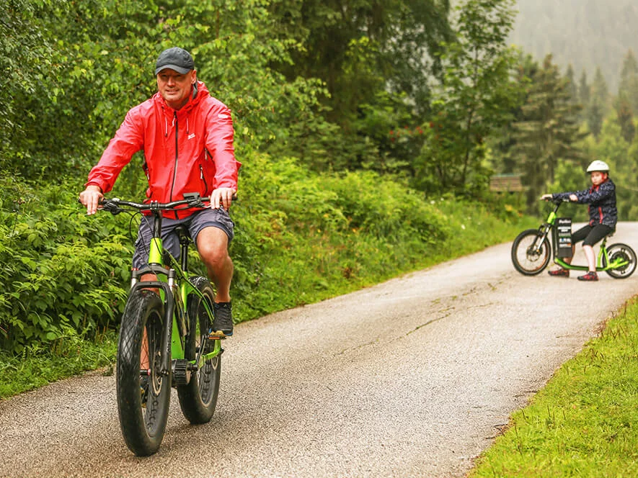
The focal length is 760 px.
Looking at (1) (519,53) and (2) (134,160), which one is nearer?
(2) (134,160)

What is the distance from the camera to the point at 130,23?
10.6 m

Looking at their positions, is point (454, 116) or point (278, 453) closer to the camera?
point (278, 453)

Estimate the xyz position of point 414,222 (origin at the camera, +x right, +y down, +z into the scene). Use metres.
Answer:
(2.21, -0.39, 17.61)

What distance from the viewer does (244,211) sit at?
11.3 meters

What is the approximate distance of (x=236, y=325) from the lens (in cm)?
923

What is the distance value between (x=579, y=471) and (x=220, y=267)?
2375 mm

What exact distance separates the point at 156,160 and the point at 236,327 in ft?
14.8

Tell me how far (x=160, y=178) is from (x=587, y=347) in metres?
4.39

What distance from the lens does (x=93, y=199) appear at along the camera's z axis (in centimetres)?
427

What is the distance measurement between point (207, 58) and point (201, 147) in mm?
8138

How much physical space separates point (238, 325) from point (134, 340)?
5.23 metres

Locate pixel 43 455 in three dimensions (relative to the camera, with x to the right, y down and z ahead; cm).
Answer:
(-159, 125, 439)

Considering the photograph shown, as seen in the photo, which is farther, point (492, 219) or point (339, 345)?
point (492, 219)

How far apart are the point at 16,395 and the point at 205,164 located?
2.48 meters

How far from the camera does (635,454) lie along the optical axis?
413 cm

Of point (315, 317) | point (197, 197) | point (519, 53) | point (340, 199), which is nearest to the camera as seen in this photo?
point (197, 197)

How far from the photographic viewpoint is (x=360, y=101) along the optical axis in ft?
74.8

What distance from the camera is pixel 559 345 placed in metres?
7.32

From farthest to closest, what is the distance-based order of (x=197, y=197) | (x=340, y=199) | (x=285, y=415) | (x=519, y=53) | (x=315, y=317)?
(x=519, y=53), (x=340, y=199), (x=315, y=317), (x=285, y=415), (x=197, y=197)

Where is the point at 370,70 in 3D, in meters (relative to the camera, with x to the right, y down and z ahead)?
(1.54, -5.00, 22.55)

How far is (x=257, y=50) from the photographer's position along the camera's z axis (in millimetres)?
12796

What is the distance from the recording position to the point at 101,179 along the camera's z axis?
450cm
